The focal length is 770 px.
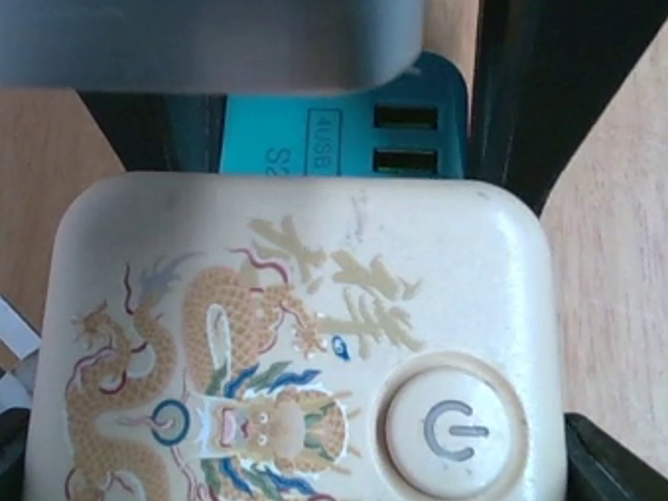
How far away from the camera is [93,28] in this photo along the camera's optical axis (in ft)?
0.16

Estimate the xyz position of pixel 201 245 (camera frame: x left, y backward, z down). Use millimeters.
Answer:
(15, -84, -1)

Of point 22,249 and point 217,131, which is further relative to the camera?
point 22,249

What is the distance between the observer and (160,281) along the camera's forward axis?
83 millimetres

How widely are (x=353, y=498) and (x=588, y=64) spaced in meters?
0.06

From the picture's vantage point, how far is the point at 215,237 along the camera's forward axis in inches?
3.32

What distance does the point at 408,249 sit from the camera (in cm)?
8.5

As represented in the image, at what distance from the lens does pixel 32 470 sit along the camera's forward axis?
0.260ft

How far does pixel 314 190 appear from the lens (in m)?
0.09

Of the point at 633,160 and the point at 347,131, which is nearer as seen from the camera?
the point at 347,131

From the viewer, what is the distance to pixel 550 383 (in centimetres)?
8.3

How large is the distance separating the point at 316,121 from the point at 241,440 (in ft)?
0.28

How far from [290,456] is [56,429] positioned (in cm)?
2.4

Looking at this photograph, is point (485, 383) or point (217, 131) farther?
point (217, 131)

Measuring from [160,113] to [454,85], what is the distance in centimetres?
6.4

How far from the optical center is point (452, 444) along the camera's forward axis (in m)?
0.08

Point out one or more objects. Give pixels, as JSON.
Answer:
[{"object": "plug", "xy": [2, 399]}]

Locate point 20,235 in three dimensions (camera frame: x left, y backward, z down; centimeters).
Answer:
(7.4, -17.8, -0.3)
